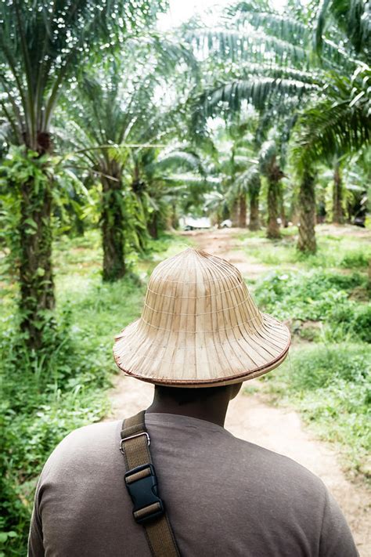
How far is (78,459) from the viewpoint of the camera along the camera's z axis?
117 cm

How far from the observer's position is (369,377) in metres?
4.89

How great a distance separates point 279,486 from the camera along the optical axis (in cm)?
109

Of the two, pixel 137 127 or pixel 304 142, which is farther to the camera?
pixel 137 127

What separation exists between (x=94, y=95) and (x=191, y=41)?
7.11ft

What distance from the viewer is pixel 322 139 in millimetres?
6945

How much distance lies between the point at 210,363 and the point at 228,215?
36600mm

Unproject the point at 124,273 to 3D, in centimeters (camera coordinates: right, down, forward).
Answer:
(-144, -13, 1080)

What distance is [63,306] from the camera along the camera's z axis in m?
6.23

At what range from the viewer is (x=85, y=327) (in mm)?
7203

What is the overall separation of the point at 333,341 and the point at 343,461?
99.4 inches

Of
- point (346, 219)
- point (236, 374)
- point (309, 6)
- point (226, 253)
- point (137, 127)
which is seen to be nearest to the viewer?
point (236, 374)

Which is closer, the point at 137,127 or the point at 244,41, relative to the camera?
the point at 244,41

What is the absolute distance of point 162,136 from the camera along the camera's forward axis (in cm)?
1155

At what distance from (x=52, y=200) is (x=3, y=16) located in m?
2.01

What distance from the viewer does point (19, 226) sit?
18.1 feet

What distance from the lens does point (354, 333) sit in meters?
6.41

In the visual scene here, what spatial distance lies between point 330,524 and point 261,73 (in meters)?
10.3

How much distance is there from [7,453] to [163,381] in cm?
287

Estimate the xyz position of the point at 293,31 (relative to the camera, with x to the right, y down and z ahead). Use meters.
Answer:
(2.14, -4.87, 9.09)

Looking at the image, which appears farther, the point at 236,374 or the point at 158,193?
the point at 158,193

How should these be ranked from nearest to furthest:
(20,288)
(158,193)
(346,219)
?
(20,288), (158,193), (346,219)

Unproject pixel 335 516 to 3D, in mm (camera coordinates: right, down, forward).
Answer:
(362, 575, 1111)
